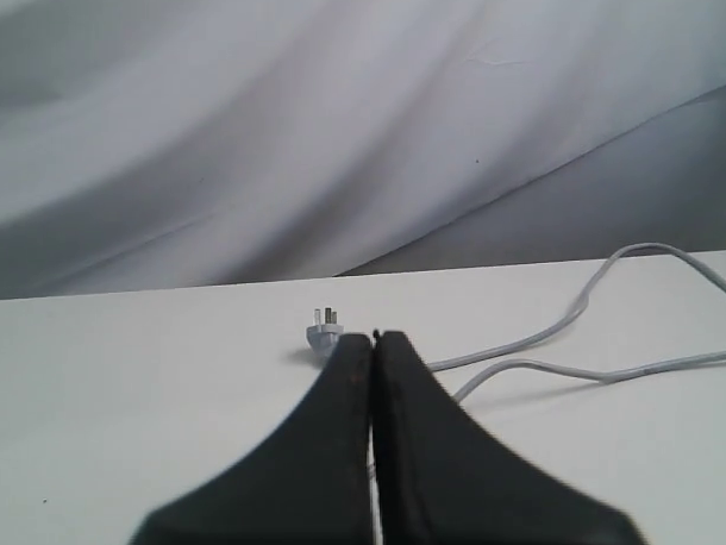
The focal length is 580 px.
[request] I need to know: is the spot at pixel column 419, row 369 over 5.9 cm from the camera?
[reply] yes
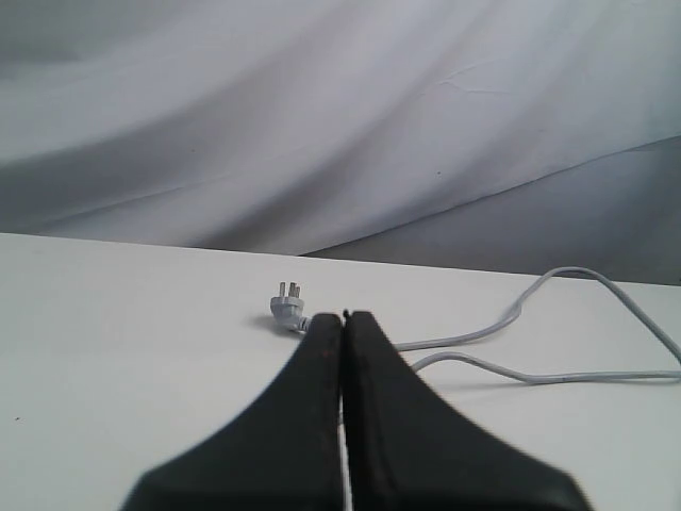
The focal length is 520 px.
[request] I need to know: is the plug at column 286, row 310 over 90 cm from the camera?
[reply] no
